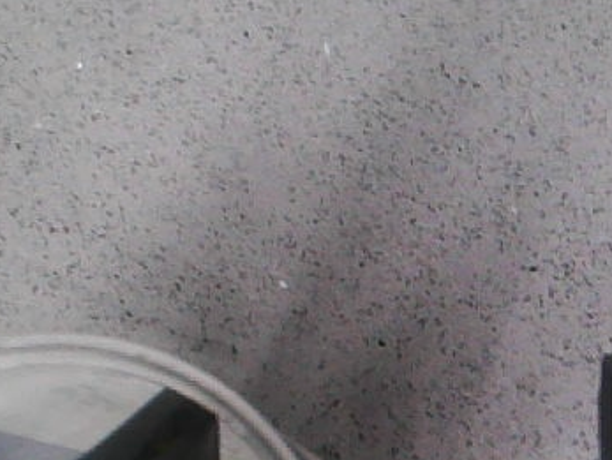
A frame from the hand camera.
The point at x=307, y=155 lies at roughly 33 cm from the camera.
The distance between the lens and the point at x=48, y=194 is 35 cm.
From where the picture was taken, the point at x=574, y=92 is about 32 cm away.
